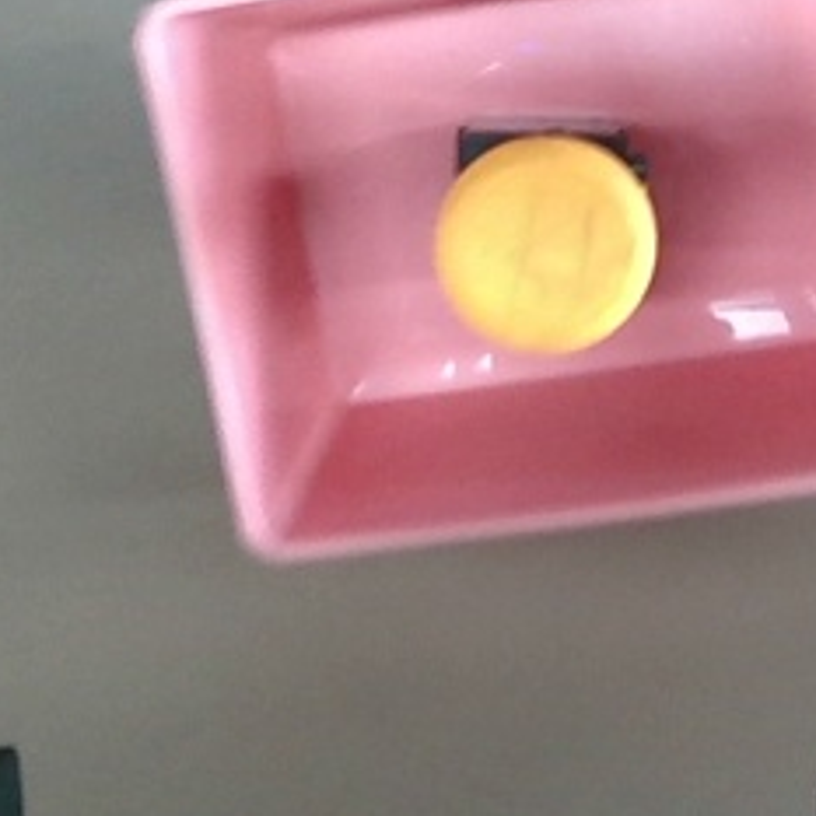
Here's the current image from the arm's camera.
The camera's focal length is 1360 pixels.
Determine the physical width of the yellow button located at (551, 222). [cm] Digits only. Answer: 3.9
